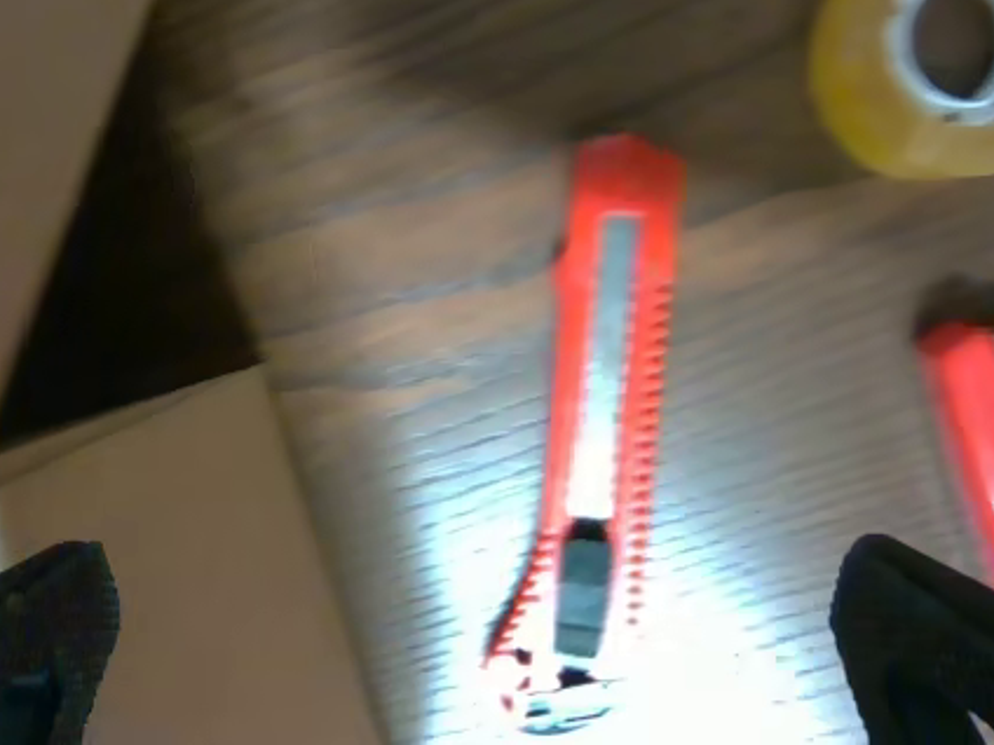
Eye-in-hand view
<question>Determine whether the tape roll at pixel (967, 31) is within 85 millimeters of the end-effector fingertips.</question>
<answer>No</answer>
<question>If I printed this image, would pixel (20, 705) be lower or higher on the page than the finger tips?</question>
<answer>Lower</answer>
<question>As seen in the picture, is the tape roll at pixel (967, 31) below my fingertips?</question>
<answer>No</answer>
